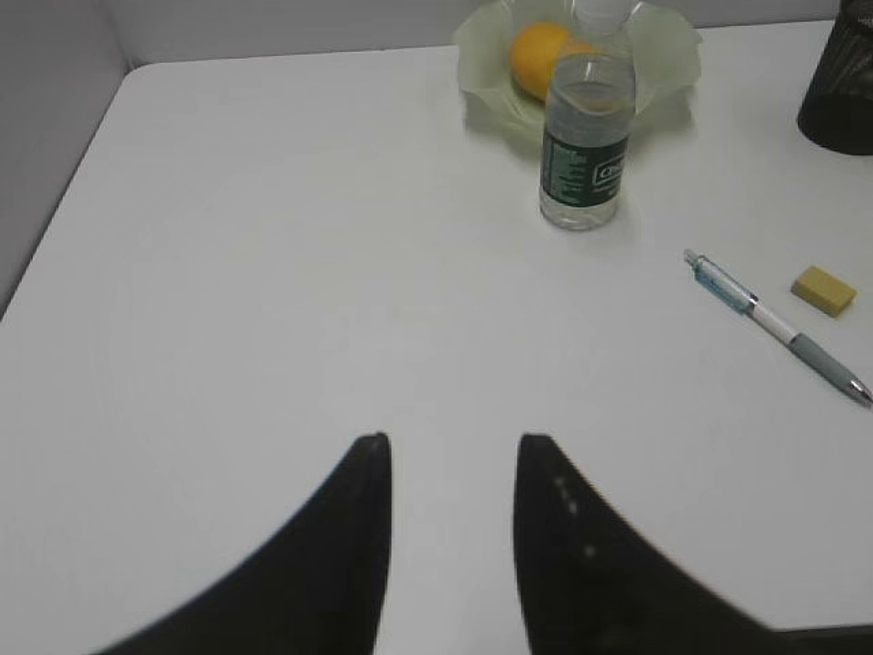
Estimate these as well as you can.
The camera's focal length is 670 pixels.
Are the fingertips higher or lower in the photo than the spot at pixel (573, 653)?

higher

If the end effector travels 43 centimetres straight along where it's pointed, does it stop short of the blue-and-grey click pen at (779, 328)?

no

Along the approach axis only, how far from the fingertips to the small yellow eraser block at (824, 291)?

31.4 centimetres

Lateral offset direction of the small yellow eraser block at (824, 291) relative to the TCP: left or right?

right

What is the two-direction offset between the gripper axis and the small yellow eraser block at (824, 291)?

24.8 centimetres right, 7.8 centimetres down

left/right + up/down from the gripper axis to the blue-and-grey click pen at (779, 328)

21.1 centimetres right, 9.4 centimetres down

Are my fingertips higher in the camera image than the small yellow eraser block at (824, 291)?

no

